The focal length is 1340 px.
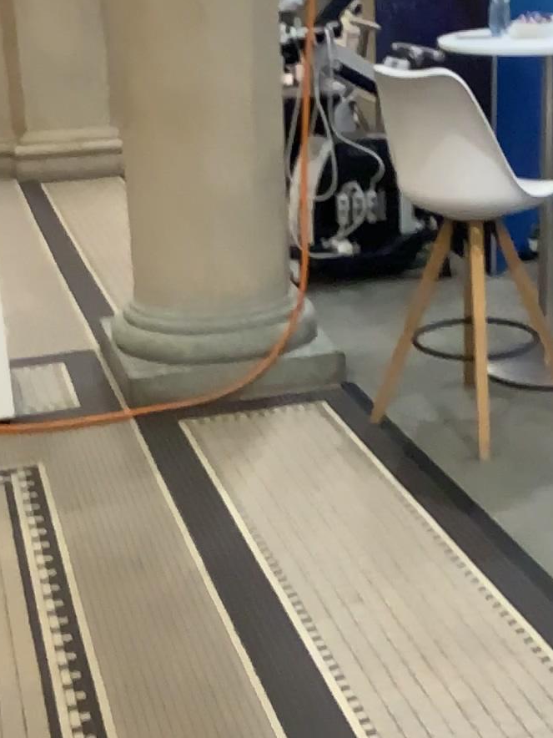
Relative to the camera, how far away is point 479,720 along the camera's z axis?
2565 millimetres

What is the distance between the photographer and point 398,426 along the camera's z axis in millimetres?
4047

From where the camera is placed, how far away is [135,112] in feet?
13.5

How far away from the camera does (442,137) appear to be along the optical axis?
358cm

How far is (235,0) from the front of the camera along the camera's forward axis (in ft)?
13.5

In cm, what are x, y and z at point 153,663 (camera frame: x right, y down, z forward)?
(-25, 61, 282)

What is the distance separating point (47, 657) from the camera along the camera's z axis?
2.86m

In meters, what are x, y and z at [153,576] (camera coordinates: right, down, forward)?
(-0.29, 0.49, 3.20)

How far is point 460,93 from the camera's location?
3.59 m

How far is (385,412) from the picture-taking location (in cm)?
416

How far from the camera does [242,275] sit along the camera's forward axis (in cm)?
434
